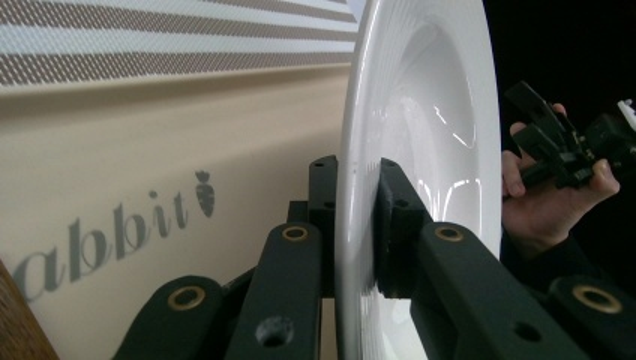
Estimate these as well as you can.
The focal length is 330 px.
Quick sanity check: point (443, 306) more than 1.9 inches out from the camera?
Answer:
yes
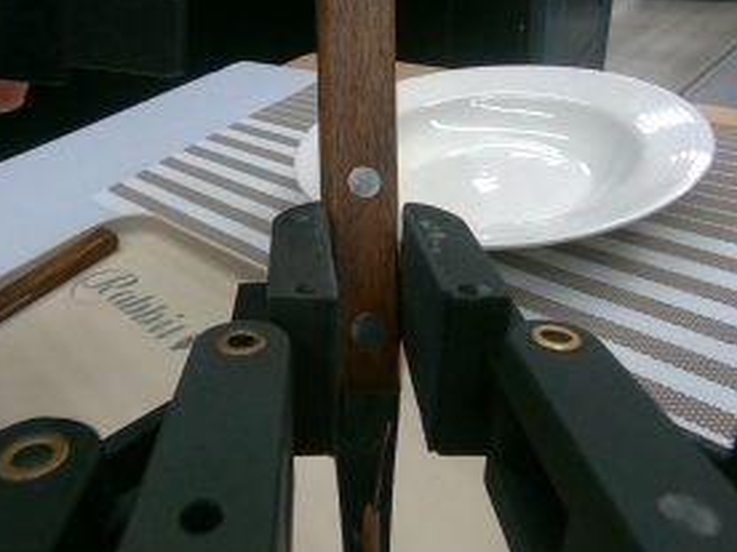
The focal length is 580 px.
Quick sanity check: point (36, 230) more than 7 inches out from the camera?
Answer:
yes
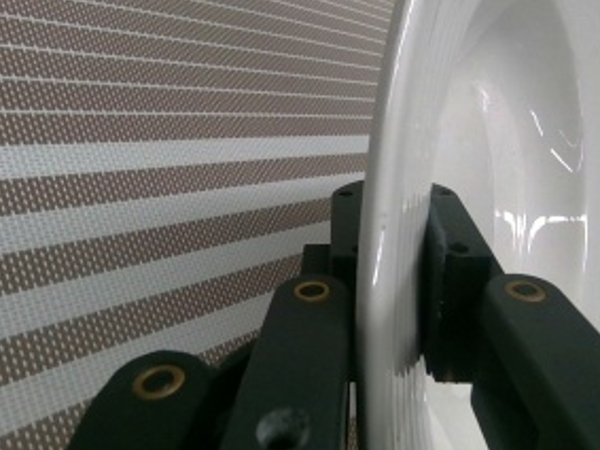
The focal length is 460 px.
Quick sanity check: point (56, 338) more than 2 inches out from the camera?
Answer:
yes
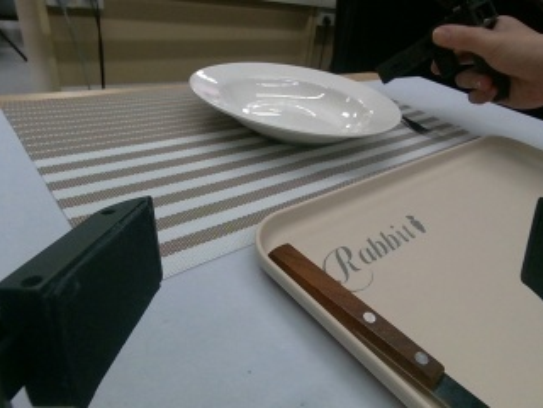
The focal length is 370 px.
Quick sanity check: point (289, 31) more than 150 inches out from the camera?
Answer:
no
